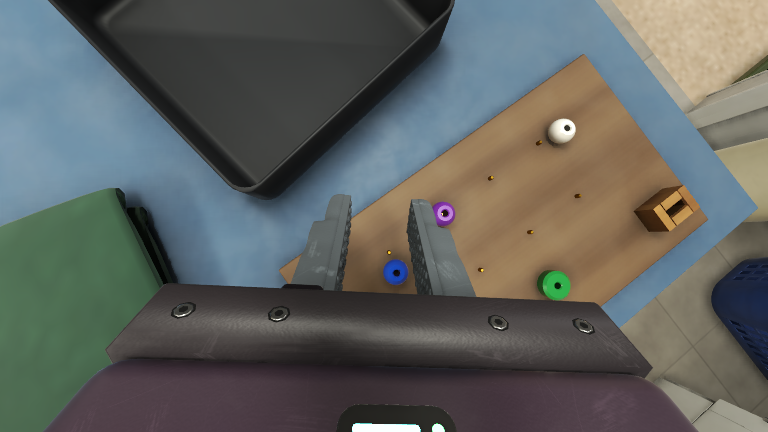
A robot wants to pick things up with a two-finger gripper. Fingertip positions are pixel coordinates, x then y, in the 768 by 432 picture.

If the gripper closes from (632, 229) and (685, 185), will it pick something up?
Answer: Yes

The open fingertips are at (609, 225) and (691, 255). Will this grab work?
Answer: No

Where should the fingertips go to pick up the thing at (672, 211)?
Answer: [[644, 187], [677, 231]]

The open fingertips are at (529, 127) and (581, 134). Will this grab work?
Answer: Yes

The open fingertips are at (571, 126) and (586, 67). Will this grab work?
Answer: No

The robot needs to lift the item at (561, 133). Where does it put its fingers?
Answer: [[542, 113], [567, 155]]

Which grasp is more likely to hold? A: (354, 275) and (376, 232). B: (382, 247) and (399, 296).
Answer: B

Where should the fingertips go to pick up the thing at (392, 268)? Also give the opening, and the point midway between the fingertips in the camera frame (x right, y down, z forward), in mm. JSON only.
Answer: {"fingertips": [[370, 272], [418, 268]], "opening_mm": 39, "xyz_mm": [9, 43, 243]}

